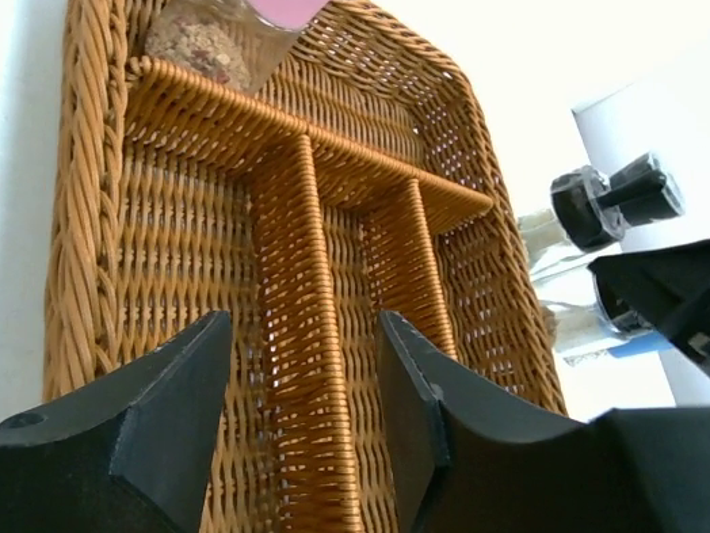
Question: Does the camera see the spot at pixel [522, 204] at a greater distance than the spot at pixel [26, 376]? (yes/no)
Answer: yes

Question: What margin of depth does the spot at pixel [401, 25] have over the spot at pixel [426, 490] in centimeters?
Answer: 29.7 cm

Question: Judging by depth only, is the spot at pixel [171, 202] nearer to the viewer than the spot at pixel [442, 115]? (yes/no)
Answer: yes

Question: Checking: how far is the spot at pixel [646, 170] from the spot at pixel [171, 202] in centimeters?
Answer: 32.3 cm

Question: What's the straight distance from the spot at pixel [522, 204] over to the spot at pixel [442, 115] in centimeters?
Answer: 18.9 cm

